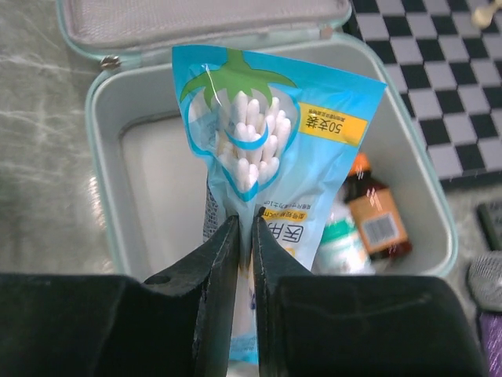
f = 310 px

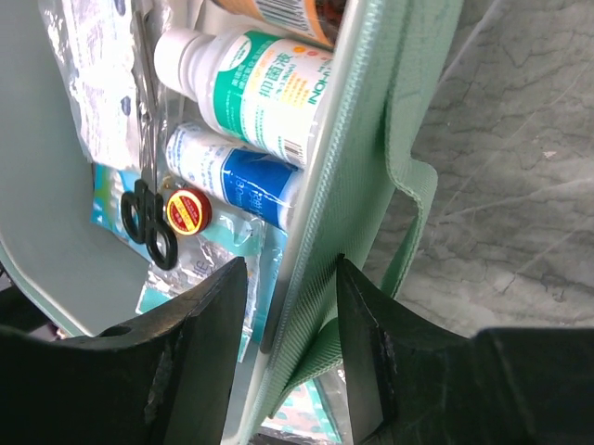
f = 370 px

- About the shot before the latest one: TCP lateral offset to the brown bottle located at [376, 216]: right by 11.1 cm
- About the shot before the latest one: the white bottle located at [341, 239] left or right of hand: right
